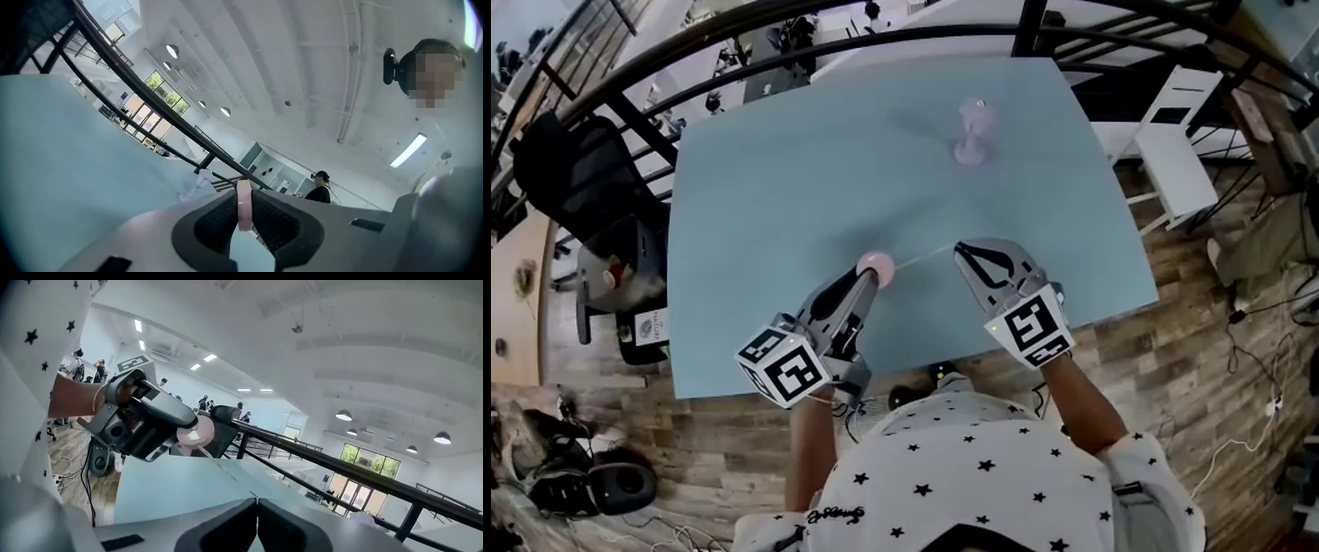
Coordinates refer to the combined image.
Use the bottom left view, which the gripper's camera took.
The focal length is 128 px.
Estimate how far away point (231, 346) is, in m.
2.295
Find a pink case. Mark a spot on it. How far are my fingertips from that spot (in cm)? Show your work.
Where the fingertips would meet: at (251, 494), depth ≈ 10.7 cm
Pink case: at (194, 435), depth ≈ 15.1 cm
Forward = object depth - fingertip depth = 15.1 - 10.7 = 4.4 cm
Right of the fingertips ≈ -7.4 cm
Down from the fingertips ≈ -5.1 cm
Distance = sqrt(forward^2 + right^2 + down^2) = sqrt(4.4^2 + (-7.4)^2 + (-5.1)^2) = 10.0 cm
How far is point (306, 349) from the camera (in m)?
3.189
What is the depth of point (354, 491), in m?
5.690
